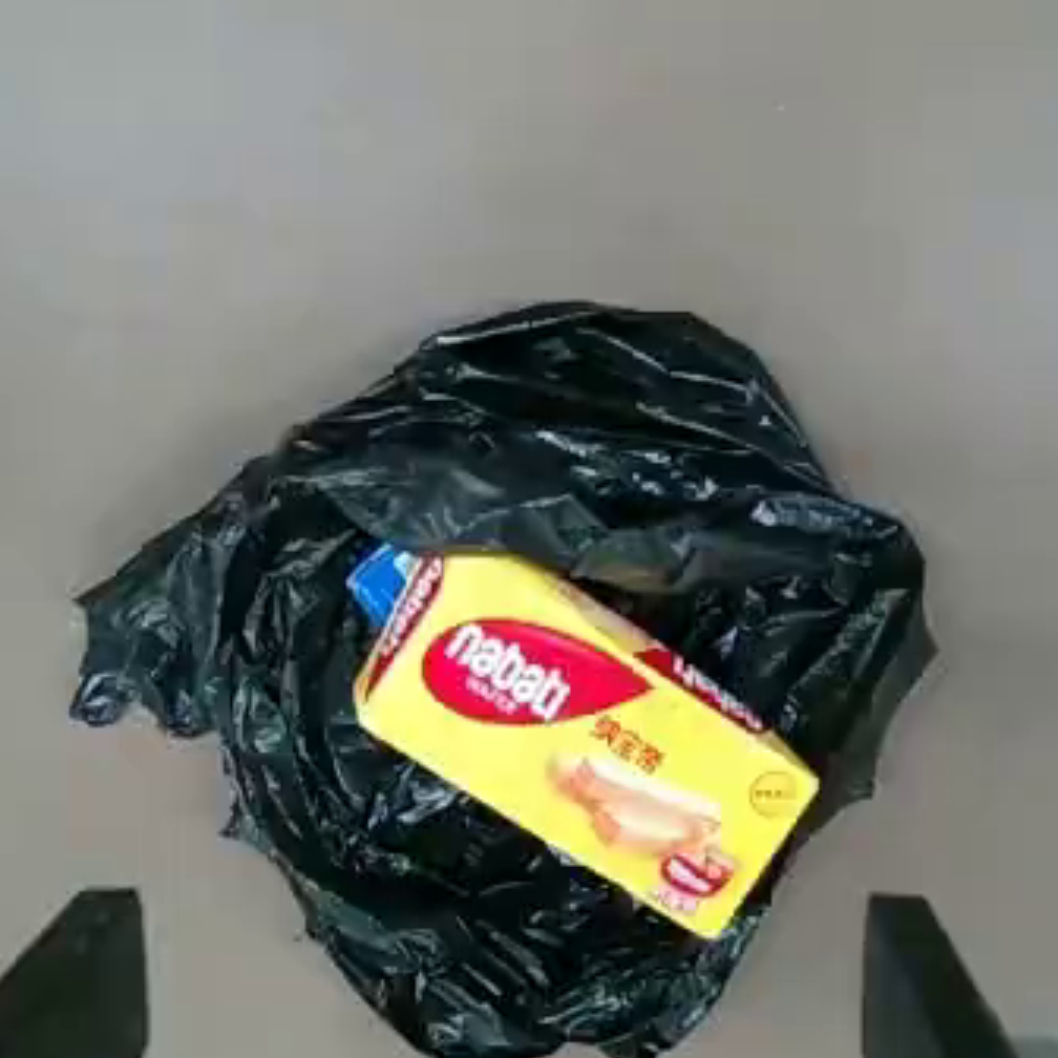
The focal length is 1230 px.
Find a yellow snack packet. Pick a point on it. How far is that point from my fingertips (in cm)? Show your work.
Where the fingertips would meet: pixel (511, 914), depth ≈ 15.6 cm
Yellow snack packet: pixel (587, 735), depth ≈ 55.0 cm
Ahead = object depth - fingertip depth = 55.0 - 15.6 = 39.4 cm
Right of the fingertips ≈ 1.3 cm
Down from the fingertips ≈ 4.7 cm
Straight-line distance = √(ahead² + right² + down²) = √(39.4² + 1.3² + 4.7²) = 39.7 cm
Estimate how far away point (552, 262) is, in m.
0.591
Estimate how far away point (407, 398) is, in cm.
56.0
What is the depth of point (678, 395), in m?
0.577
